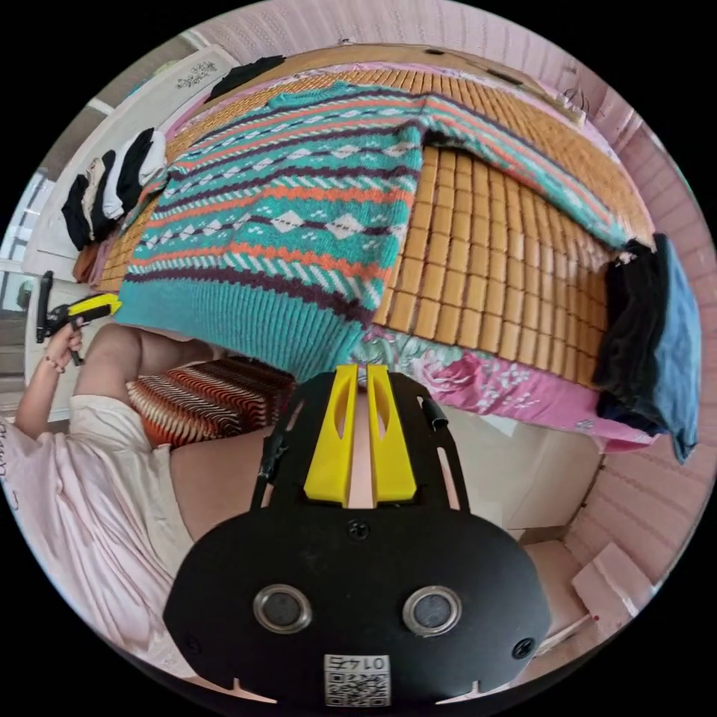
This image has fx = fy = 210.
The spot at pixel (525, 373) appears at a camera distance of 19 centimetres.
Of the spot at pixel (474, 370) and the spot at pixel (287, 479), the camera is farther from the spot at pixel (474, 370).
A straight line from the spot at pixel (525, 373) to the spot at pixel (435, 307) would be 13 centimetres long.
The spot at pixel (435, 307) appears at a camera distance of 21 centimetres.
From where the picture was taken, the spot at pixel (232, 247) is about 21 centimetres away.
